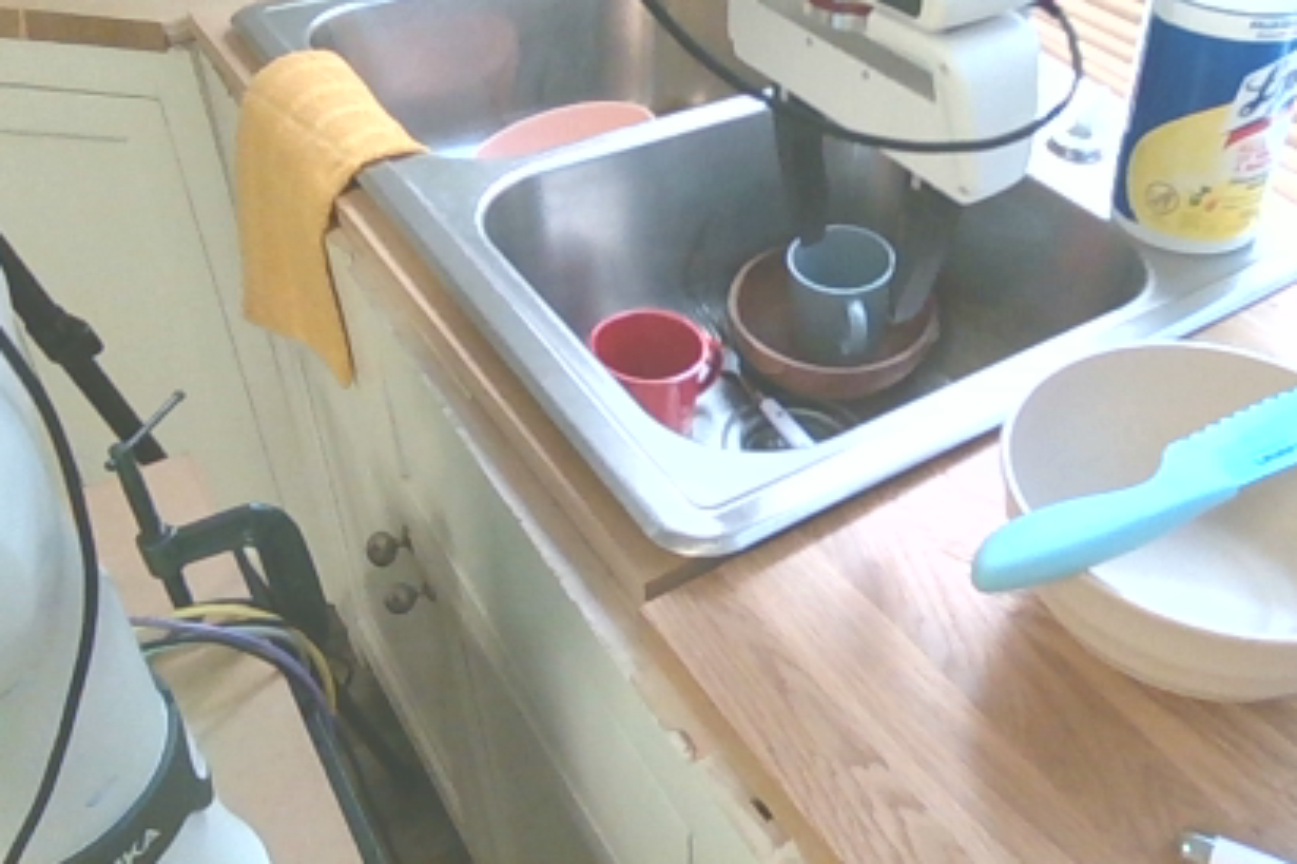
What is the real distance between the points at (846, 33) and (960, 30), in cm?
8.6
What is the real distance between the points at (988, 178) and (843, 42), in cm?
10.3
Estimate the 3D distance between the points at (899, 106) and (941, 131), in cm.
2.8
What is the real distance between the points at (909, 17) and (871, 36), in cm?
4.7
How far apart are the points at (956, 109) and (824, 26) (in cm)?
10.2
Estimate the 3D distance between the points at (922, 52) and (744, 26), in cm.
14.2
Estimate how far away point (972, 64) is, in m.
0.507
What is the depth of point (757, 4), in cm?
63.6
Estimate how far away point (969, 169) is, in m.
0.535
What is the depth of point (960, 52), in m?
0.506
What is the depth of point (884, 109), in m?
0.574
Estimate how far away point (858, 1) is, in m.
0.554
